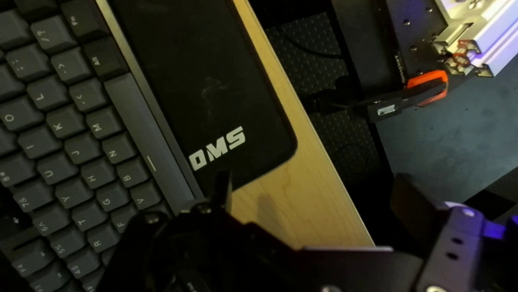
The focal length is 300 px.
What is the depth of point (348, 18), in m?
0.274
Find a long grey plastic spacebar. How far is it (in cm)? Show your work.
Position in the image: (128, 100)
Endpoints: (116, 77), (182, 205)
Span in pixels = sqrt((182 - 116)**2 + (205 - 77)**2) = 144 px
Real span ~ 9.7 cm
Depth = focal length * real span / span in pixels = 300 * 9.7 / 144 = 20.2 cm
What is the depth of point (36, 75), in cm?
17.2
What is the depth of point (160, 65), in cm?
21.0
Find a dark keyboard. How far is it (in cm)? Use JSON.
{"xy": [90, 172], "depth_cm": 19.0}
